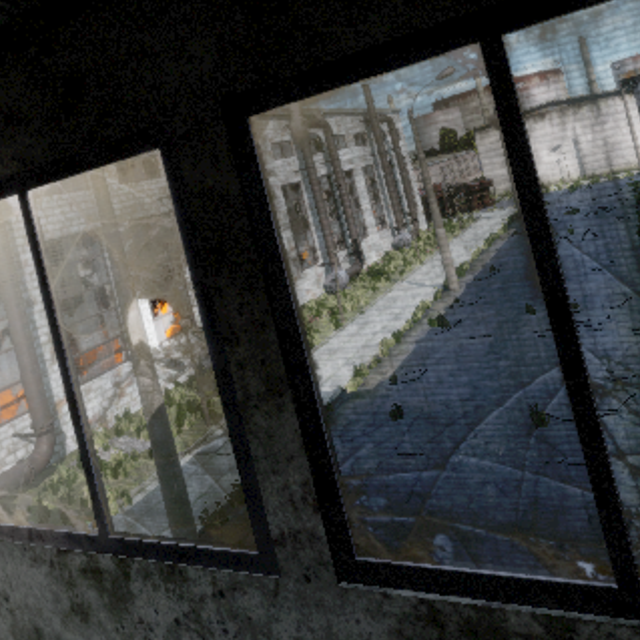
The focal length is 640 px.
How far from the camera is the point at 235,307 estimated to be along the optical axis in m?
2.06

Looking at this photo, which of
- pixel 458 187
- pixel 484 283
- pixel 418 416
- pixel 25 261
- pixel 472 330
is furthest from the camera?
pixel 458 187

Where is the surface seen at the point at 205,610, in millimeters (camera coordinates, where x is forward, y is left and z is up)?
(2478, 429, -997)

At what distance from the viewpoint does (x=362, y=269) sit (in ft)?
148

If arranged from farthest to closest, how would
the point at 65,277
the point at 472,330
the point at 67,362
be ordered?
the point at 65,277, the point at 472,330, the point at 67,362

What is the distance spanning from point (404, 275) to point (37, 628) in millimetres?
37135

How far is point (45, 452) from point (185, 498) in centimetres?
817

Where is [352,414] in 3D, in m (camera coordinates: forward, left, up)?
(19.55, -0.75, -2.48)

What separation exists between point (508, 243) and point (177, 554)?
138 feet

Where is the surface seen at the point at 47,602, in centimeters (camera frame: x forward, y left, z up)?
(288, 119, -118)

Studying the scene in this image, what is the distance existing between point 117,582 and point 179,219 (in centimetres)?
149

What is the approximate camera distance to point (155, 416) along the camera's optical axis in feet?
40.2

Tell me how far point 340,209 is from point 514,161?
1669 inches

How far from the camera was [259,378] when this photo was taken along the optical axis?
210 cm

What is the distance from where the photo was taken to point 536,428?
16395 millimetres

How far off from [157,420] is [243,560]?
34.0 ft

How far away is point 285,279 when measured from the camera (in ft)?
6.52

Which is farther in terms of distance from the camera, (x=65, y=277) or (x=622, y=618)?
(x=65, y=277)

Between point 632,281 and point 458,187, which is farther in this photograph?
point 458,187

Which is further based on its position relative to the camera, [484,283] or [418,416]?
[484,283]

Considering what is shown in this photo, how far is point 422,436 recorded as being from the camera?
17.2 m

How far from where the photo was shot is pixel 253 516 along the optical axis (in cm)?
228

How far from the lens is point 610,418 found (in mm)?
16242
